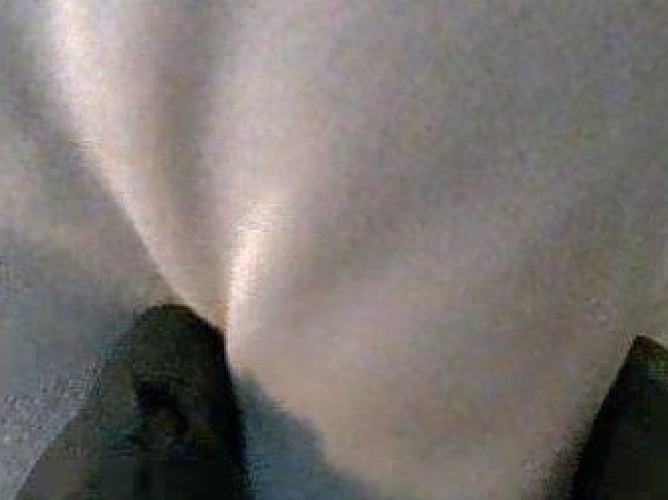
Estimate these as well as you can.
Can you estimate how far the spot at (323, 180) is from the spot at (390, 434)?
A) 0.012 m
B) 0.024 m
-> B) 0.024 m
Length of the straight line joining the spot at (257, 285) and the spot at (327, 196), in m?
-> 0.012 m
How far would I have to move to get from the spot at (436, 154) to the spot at (241, 59) in a straight line?
A) 0.004 m
B) 0.008 m
C) 0.018 m
-> C) 0.018 m
Estimate how far from the lens the spot at (251, 17) is.
A) 0.036 m
B) 0.066 m
-> B) 0.066 m
How far is the spot at (241, 59) from me, looking through this camera?
A) 0.020 m
B) 0.068 m
C) 0.011 m
D) 0.037 m
-> B) 0.068 m
Find the distance between the spot at (390, 434) and the camera.
A) 0.123 m
B) 0.075 m
-> B) 0.075 m
What is the distance between the camera and the spot at (257, 285)?
A) 0.138 m
B) 0.075 m
-> B) 0.075 m
